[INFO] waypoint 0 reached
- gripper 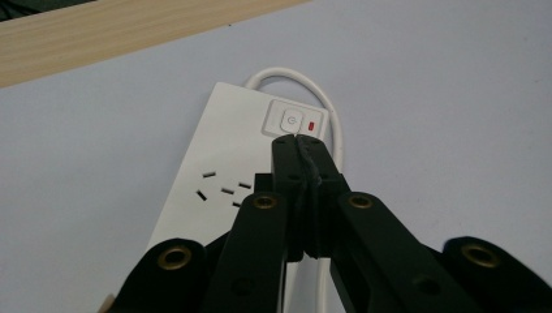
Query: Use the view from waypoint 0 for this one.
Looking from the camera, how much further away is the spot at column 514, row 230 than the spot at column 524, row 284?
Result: 148 millimetres
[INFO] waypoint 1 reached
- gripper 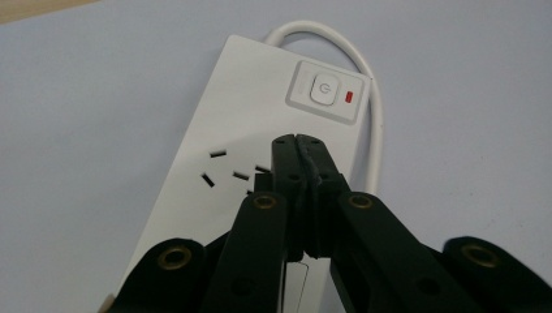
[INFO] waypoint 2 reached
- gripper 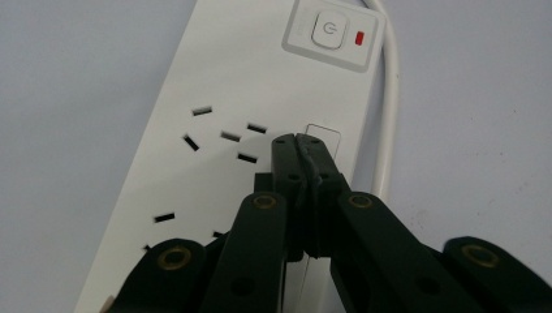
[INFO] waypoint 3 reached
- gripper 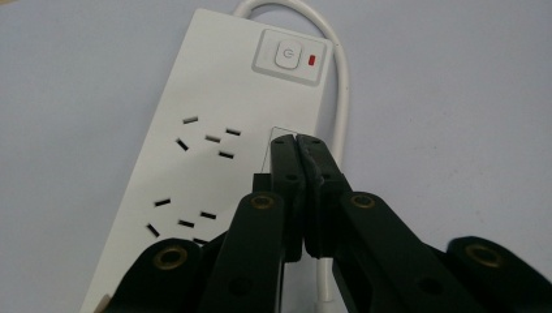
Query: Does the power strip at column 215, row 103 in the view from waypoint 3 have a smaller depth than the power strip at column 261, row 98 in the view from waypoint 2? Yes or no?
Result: no
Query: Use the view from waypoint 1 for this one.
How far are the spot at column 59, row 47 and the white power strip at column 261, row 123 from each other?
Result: 142 millimetres
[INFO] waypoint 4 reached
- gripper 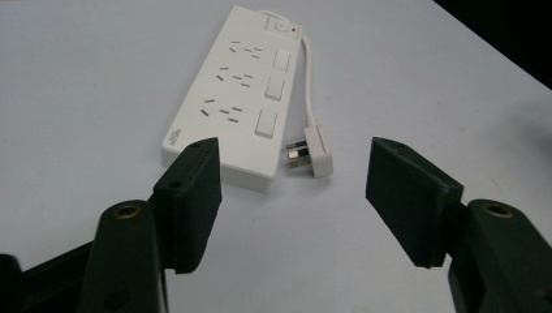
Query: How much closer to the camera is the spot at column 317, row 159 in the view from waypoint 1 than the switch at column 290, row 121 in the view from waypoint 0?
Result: 99 millimetres
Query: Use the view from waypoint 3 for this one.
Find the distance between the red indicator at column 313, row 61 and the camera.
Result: 157 millimetres
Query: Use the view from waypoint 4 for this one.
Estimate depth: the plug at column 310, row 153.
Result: 220 millimetres
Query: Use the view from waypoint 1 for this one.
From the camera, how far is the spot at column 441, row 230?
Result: 158 millimetres
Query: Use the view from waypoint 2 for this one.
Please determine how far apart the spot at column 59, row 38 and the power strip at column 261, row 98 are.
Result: 114 millimetres
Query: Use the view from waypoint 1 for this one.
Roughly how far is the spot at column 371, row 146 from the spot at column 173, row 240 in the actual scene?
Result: 131 millimetres
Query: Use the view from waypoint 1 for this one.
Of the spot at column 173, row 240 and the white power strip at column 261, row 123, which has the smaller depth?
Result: the spot at column 173, row 240
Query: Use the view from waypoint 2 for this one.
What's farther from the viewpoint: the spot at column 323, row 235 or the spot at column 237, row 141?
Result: the spot at column 237, row 141
